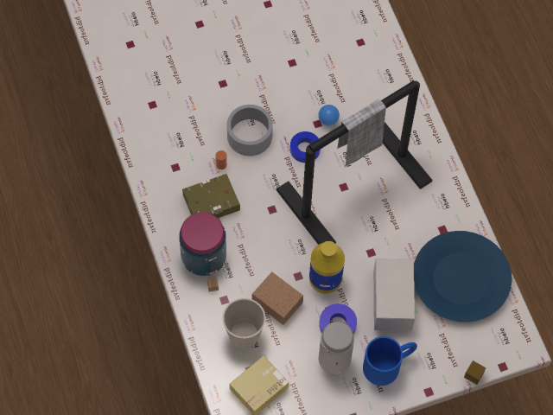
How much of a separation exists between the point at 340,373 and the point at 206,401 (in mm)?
256

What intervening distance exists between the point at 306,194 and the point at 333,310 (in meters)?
0.226

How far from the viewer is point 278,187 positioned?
10.416 feet

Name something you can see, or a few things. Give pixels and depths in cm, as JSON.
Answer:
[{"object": "cup", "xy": [244, 322], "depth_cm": 305.8}, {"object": "bottle", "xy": [327, 267], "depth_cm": 299.5}]

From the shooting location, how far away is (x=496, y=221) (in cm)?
411.6

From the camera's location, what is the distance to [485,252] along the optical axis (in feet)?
10.237

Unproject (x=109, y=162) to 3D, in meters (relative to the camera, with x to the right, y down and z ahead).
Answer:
(-0.433, -0.115, 4.171)

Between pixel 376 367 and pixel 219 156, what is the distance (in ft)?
1.705

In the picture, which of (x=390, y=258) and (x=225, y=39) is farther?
(x=225, y=39)

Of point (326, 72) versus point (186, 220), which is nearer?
point (186, 220)

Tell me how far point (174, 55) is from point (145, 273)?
0.878 metres

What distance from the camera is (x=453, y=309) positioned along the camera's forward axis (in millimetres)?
3068

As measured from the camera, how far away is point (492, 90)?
4282mm

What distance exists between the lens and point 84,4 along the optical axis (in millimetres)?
3362

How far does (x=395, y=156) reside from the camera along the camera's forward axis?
3208mm

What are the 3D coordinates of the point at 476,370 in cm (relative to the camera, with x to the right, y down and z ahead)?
(37.2, 30.3, 299.8)

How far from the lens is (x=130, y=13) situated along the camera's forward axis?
132.07 inches

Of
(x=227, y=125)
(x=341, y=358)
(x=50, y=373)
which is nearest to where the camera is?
(x=341, y=358)
